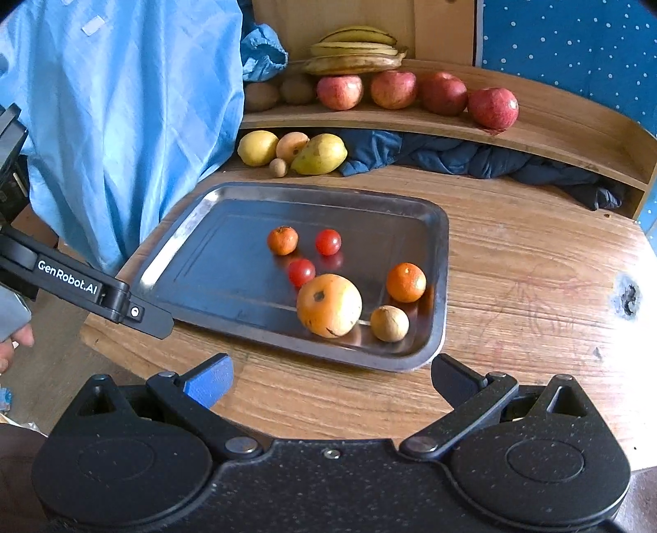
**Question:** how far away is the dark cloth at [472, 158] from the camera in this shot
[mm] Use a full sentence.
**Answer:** The dark cloth at [472, 158] lies at roughly 353 mm from the camera.

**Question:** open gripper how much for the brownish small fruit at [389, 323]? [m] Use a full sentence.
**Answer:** The breadth of the brownish small fruit at [389, 323] is about 0.029 m.

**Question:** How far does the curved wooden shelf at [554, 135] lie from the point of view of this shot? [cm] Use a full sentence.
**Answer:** The curved wooden shelf at [554, 135] has a depth from the camera of 31.6 cm.

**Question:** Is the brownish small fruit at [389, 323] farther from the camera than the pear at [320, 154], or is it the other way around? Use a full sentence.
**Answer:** Of the brownish small fruit at [389, 323] and the pear at [320, 154], the more remote from the camera is the pear.

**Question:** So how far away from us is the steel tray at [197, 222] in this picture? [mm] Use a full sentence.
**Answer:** The z-distance from the camera to the steel tray at [197, 222] is 345 mm.

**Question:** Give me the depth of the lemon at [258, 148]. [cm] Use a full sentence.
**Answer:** The estimated depth of the lemon at [258, 148] from the camera is 39.2 cm.

